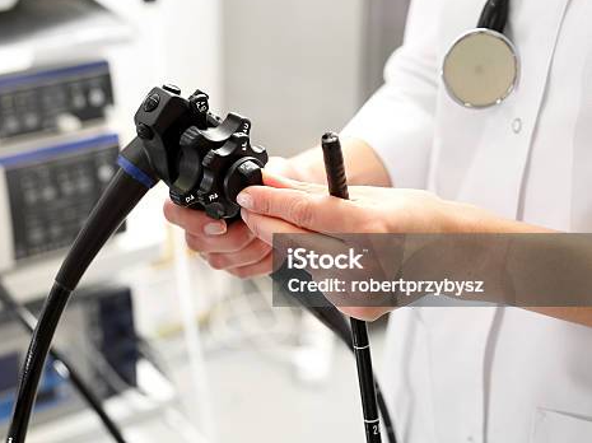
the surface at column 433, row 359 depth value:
1096 millimeters.
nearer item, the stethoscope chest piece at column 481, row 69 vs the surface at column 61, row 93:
The stethoscope chest piece at column 481, row 69.
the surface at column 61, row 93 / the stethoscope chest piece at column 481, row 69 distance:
387 millimeters.
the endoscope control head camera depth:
863 millimeters.
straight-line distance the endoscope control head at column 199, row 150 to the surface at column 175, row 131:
21 millimeters.
